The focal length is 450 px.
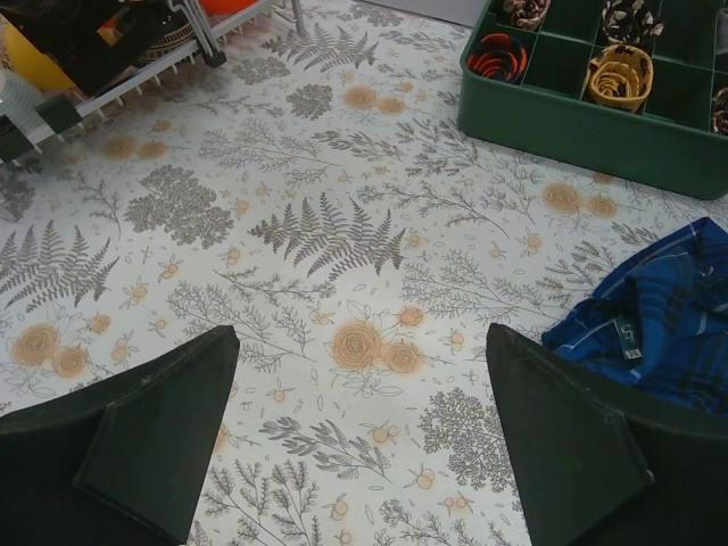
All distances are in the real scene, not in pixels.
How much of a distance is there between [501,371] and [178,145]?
0.49m

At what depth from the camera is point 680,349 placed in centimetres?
34.3

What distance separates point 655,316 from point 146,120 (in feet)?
1.83

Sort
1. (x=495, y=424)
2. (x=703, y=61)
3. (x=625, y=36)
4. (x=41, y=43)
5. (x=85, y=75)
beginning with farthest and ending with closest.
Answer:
(x=625, y=36)
(x=703, y=61)
(x=85, y=75)
(x=41, y=43)
(x=495, y=424)

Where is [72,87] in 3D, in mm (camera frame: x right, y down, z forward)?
(-322, -210, 486)

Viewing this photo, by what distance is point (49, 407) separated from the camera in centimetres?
8.1

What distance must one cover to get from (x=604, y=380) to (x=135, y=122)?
0.58 m

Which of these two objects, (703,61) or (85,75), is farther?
(703,61)

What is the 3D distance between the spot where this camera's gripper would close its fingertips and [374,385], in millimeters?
235

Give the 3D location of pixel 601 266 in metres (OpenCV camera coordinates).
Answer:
(0.224, -0.011, 0.421)

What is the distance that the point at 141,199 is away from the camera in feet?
1.55

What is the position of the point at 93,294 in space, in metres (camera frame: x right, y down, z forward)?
(-0.257, 0.015, 0.420)

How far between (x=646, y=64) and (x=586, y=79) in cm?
6.0

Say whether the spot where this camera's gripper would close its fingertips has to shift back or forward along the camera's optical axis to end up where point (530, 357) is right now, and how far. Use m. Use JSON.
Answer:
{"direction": "back", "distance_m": 0.039}

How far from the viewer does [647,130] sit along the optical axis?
40.3 centimetres

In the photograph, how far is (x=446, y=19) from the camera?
616 mm

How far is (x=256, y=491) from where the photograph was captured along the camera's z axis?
0.34 m

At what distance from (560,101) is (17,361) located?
54.3cm

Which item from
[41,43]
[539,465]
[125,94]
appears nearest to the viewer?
[539,465]

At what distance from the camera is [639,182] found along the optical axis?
0.46m

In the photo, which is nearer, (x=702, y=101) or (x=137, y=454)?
(x=137, y=454)

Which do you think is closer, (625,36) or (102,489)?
(102,489)

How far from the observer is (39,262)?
0.44 metres

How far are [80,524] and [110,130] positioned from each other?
56.1 centimetres

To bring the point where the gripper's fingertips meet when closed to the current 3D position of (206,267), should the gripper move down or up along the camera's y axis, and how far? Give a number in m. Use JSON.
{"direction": "up", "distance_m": 0.029}

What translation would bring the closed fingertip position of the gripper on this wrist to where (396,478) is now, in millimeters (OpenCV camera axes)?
(26, 134, 191)

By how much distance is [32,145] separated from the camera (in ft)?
1.41
